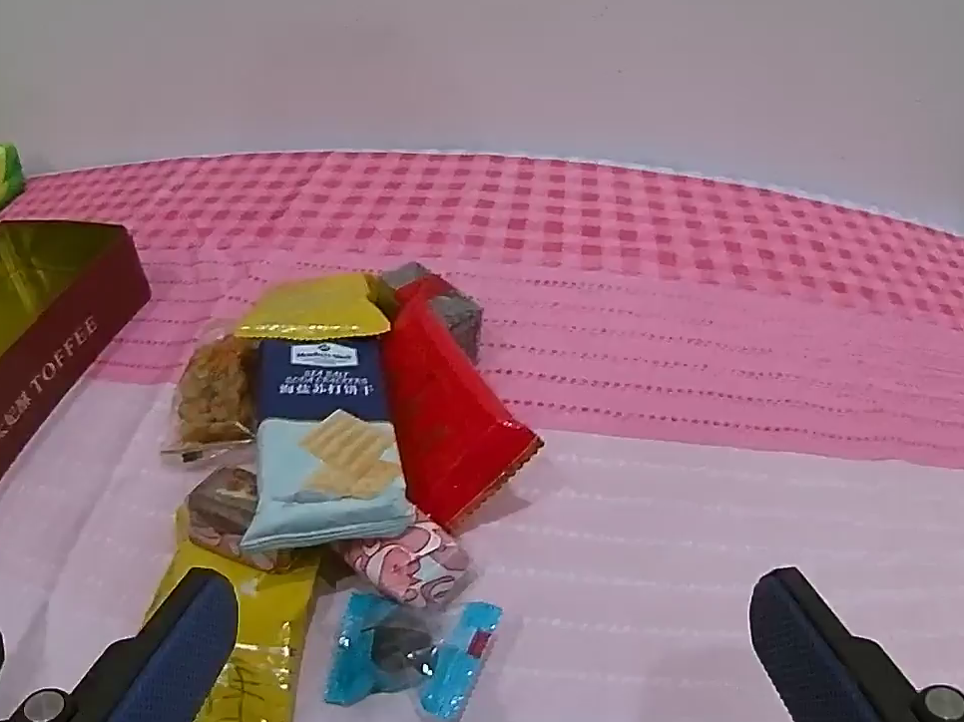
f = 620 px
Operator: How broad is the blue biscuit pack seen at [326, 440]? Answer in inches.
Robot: 2.1
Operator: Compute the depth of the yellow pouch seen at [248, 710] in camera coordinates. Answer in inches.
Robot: 7.2
